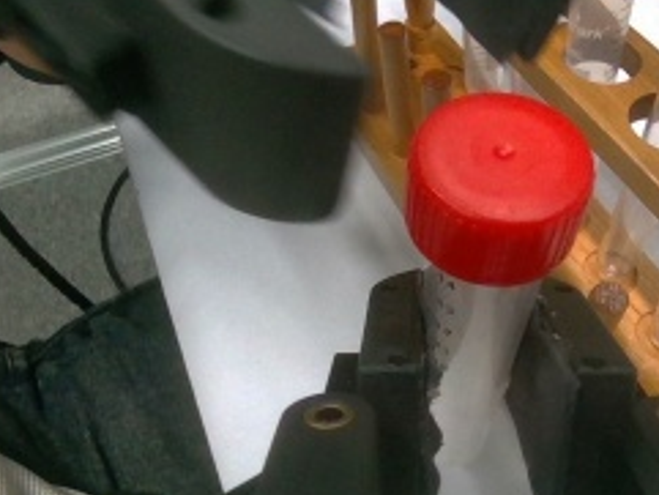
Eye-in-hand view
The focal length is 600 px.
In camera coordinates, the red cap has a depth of 2 inches.
